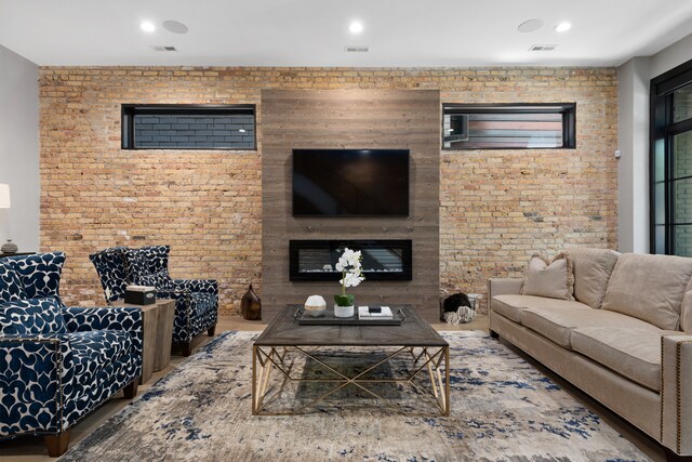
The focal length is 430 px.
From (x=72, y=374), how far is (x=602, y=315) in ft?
11.2

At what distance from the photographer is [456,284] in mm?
5641

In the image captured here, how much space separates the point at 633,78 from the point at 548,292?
325 centimetres

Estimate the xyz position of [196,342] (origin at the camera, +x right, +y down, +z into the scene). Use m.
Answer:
(-1.48, 1.10, 4.24)

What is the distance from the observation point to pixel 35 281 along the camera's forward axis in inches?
101

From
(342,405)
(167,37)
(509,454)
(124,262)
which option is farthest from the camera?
(167,37)

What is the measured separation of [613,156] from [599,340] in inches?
157

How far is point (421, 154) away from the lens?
504 centimetres

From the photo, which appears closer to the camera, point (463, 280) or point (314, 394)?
point (314, 394)

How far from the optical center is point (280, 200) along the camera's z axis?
5000 millimetres

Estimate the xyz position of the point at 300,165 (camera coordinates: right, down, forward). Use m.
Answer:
(-0.53, -0.76, 4.97)

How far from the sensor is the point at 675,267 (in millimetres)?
2920

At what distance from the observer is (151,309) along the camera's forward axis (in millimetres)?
3023

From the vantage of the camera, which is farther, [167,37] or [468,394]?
[167,37]

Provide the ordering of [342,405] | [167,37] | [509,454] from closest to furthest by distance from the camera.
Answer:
[509,454]
[342,405]
[167,37]

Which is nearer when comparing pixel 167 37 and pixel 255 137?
pixel 167 37

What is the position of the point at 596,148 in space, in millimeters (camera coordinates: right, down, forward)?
(3261, -1070, 5594)

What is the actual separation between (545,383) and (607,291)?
102 centimetres

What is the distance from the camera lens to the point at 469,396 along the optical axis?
9.19 feet

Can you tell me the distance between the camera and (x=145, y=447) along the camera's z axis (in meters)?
2.15

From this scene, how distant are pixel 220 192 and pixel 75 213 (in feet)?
6.16

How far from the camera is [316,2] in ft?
13.1

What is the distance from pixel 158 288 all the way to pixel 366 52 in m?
3.49
